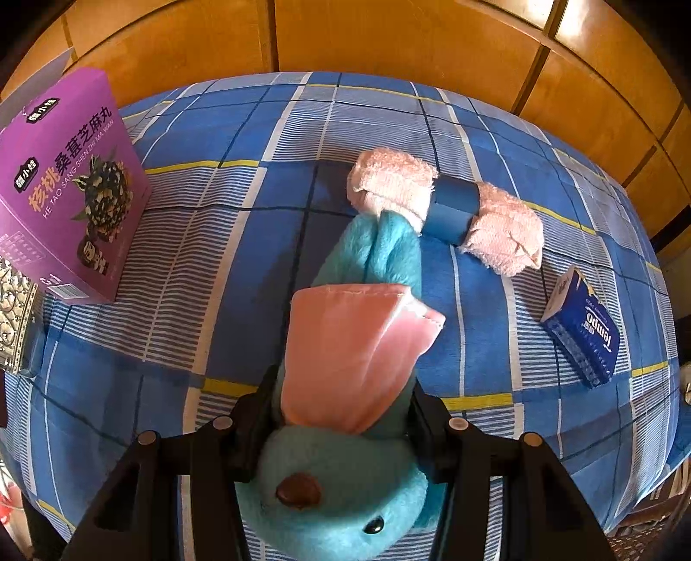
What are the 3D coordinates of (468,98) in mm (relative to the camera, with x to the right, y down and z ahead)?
(181, -284, 256)

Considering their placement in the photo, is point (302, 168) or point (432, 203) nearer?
point (432, 203)

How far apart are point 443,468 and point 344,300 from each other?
0.065 metres

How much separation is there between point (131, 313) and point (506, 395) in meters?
0.224

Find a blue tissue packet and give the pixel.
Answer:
(583, 324)

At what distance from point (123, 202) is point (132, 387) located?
12.0 centimetres

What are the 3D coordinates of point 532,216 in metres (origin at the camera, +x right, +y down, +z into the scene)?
(0.120, -0.053, 0.127)

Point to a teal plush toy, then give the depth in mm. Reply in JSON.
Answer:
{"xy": [341, 488], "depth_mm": 63}

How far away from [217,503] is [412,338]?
0.259ft

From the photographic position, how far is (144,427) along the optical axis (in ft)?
0.332

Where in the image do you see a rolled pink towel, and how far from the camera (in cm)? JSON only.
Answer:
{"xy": [445, 212], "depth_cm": 13.5}

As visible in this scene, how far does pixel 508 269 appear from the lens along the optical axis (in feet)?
0.459

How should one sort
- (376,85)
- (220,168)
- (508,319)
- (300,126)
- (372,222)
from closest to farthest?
(372,222), (508,319), (220,168), (300,126), (376,85)

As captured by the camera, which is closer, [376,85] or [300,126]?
[300,126]

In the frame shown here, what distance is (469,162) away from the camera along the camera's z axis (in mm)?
193

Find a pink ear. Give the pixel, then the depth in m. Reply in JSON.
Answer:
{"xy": [350, 354], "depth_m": 0.087}

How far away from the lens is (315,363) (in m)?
0.089

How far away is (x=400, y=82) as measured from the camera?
0.828 ft

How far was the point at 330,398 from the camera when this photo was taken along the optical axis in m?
0.084

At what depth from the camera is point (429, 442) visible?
0.229ft

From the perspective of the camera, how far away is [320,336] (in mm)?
92
